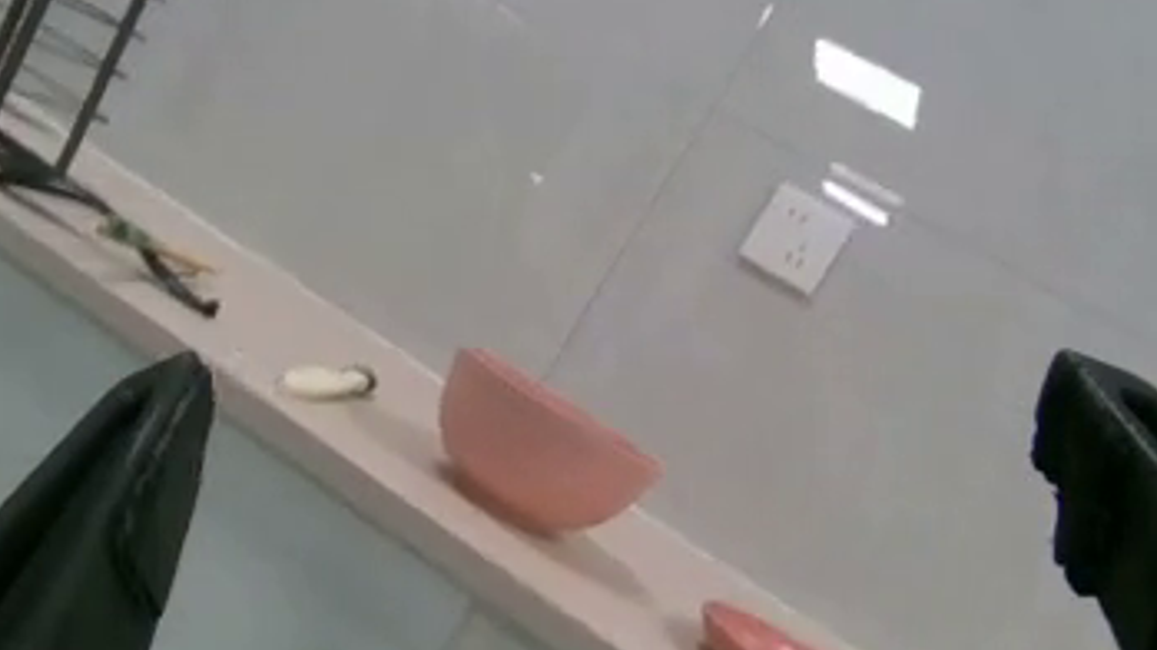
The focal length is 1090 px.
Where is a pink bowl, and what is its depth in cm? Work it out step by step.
Pixel: (542, 462)
Opposite edges: (443, 398), (614, 512)
Size in pixels = sqrt((614 - 443)^2 + (512 - 398)^2) = 206 px
Real size ≈ 12.1 cm
Depth = focal length * real size / size in pixels = 1090 * 12.1 / 206 = 64.0 cm
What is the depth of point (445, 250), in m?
1.176
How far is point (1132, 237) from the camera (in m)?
0.983
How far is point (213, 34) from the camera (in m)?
1.276
